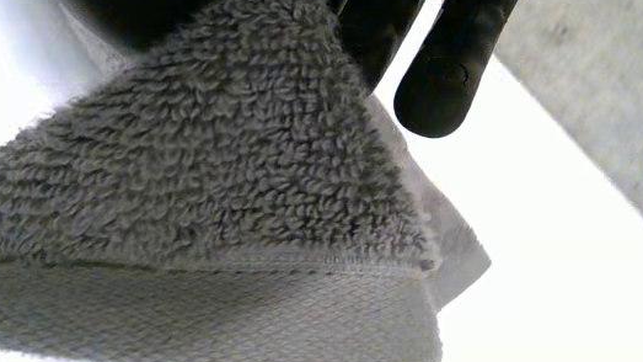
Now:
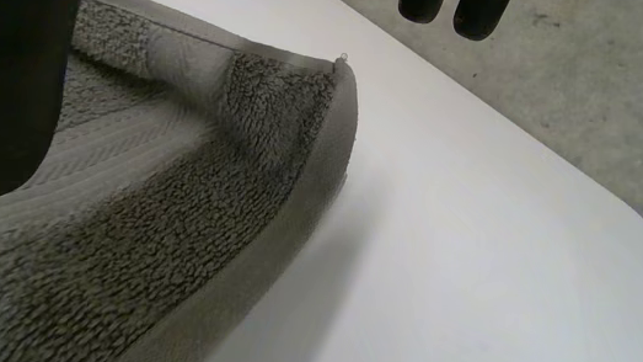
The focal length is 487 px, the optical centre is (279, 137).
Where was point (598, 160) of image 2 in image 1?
out of view
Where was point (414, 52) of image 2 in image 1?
[578, 145]
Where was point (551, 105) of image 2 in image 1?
out of view
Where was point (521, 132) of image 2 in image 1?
out of view
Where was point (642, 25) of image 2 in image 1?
out of view
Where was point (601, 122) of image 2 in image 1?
out of view
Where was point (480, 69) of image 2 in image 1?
out of view
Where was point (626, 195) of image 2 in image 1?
out of view
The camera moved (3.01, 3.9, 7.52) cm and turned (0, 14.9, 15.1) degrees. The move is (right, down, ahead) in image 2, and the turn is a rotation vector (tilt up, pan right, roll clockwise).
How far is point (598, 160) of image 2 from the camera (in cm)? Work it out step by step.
Same point in image 1: out of view, so can't triangulate
Depth ≈ 53.6 cm
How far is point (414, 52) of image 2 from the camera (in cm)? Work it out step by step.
Same point in image 1: (578, 145)
Lens distortion: small
Corrected for the turn = (578, 145) rotated by (0, -14.9, -15.1) degrees = (419, 90)
Parallax in y = 90 − 52 = 38 px
Pixels from centre = 90 − 137 = -47 px
Depth = (focal length × move down − pixels from centre × move ahead) ÷ parallax = (487 × 3.9 − (-47) × 7.52) ÷ 38 = (1899.3 − (-353.44)) ÷ 38 = 2252.74 ÷ 38 = 59.3 cm
